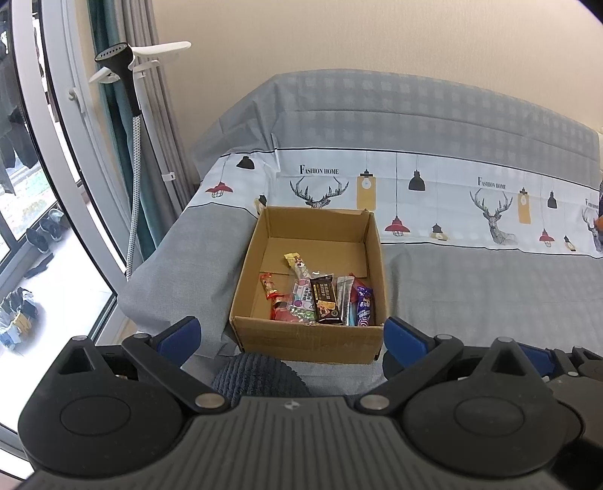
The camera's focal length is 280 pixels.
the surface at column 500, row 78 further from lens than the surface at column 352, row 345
yep

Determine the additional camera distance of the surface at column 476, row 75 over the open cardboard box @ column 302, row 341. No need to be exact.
about 7 inches

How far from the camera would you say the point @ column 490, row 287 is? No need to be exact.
about 25 inches

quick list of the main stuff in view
Gripper, box, snack packets, grey cover, garment steamer, curtain, glass door

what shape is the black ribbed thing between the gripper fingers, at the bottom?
Rounded, dome-like

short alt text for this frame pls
Robot gripper facing a box of snacks

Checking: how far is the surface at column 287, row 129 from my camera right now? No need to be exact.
about 33 inches

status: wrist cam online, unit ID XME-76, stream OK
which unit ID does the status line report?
XME-76

